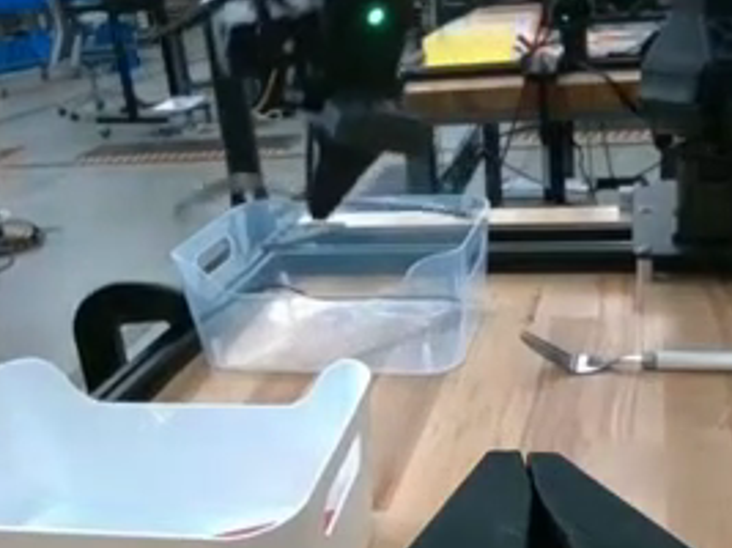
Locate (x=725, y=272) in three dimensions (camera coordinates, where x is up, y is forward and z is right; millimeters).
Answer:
(1, 667, 279)

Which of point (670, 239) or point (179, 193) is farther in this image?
point (179, 193)

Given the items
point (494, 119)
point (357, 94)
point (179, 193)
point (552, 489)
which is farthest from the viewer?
point (179, 193)

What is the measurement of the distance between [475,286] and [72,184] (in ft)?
15.759

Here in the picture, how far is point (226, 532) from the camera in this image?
1.414 feet

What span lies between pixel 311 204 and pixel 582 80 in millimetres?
1203

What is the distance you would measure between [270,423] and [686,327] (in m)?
0.310

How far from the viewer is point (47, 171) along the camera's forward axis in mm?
5381

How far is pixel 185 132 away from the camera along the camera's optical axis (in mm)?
5882

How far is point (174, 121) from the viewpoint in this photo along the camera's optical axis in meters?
6.005

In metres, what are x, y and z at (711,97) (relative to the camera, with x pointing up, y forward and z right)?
(0.125, 0.616, 0.244)

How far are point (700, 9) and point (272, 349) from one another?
1.240ft

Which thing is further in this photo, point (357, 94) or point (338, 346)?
point (338, 346)

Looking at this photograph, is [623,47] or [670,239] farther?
[623,47]

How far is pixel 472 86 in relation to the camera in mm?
1740

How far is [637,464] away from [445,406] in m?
0.126

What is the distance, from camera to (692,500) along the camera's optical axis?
40.7 centimetres

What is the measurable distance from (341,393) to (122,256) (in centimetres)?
359.7

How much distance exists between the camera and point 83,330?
2.187 feet

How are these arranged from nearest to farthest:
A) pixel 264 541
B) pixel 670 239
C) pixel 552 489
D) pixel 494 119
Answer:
pixel 552 489 → pixel 264 541 → pixel 670 239 → pixel 494 119

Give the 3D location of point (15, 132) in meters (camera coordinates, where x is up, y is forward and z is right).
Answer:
(0.882, 5.925, -2.205)

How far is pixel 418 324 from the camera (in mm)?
571

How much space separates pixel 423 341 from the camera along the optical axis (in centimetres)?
57.1
